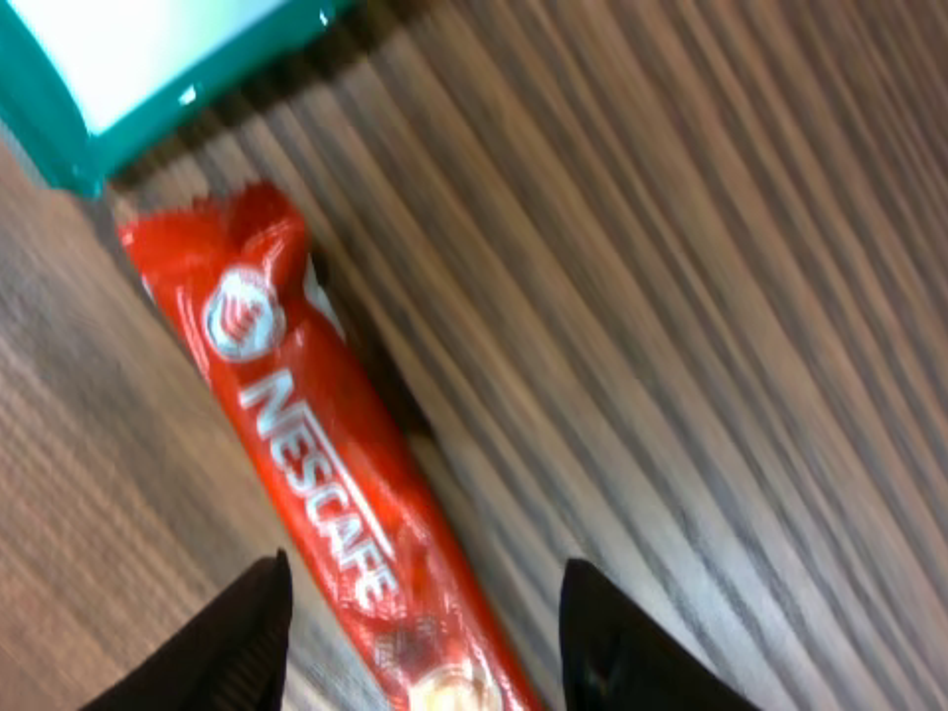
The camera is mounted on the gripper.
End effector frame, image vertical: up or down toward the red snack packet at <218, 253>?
Camera frame says up.
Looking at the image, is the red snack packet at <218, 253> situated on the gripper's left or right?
For the red snack packet at <218, 253>, it's left.
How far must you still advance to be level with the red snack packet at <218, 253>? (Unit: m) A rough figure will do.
Looks like 0.03 m.
